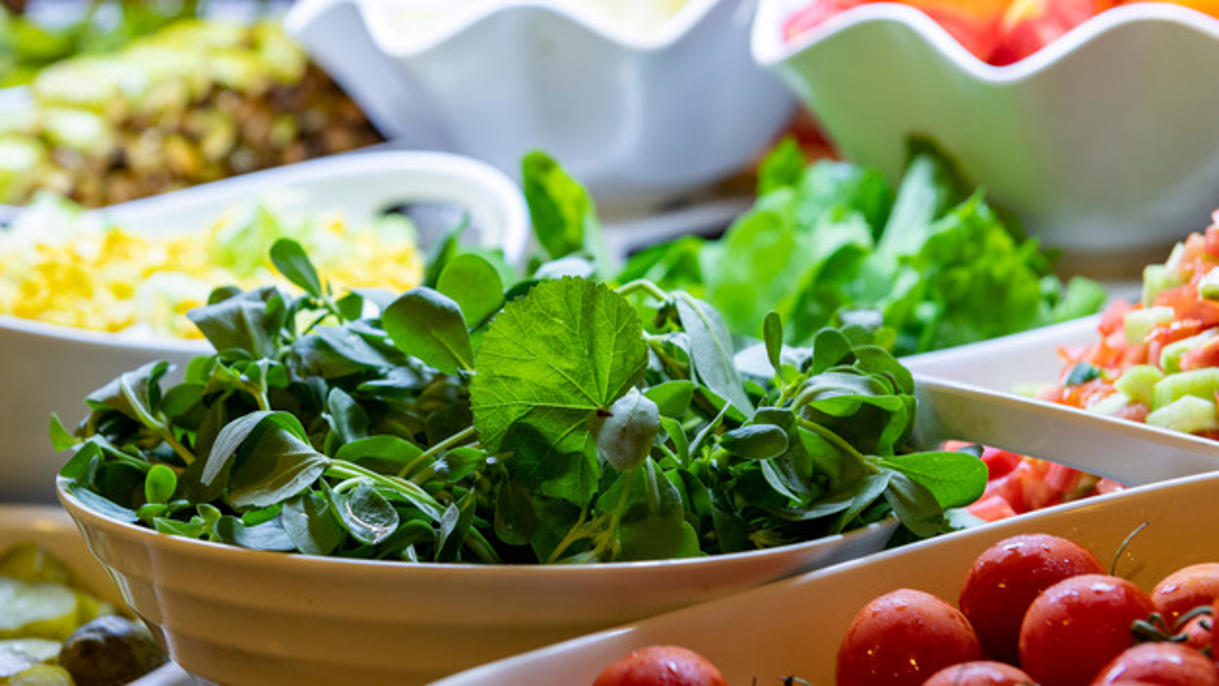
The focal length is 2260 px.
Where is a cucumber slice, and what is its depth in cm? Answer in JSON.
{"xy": [22, 609], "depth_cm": 65.9}
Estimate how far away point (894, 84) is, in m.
0.759
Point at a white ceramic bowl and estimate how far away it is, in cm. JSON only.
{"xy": [37, 367], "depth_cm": 67.6}
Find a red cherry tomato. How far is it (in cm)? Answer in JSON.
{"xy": [1016, 586], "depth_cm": 48.8}
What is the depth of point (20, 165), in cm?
100.4
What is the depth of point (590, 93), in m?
0.866
